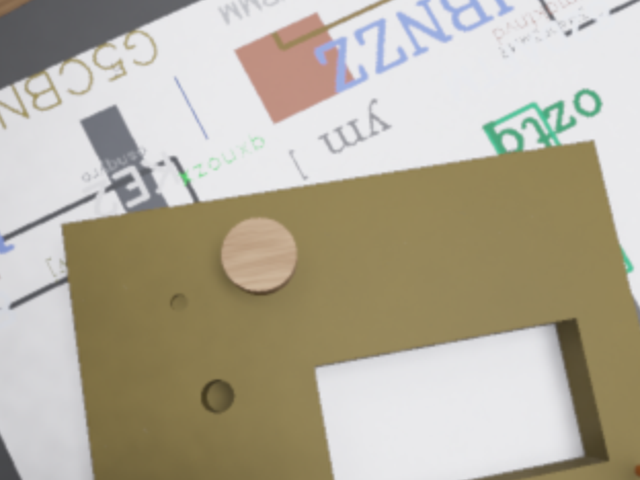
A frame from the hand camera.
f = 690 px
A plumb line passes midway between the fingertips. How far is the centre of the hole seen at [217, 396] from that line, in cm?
5.0 centimetres.
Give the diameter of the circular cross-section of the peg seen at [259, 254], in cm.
2.6 centimetres.
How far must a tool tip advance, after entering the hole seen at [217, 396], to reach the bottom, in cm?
1.6 centimetres.
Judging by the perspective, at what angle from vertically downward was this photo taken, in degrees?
13 degrees.
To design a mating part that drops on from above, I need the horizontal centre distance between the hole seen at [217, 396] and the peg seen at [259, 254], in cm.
5.0 centimetres.
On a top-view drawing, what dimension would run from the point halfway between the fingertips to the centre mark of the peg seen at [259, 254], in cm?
8.2 centimetres.
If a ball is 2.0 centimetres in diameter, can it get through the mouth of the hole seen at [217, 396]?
No.
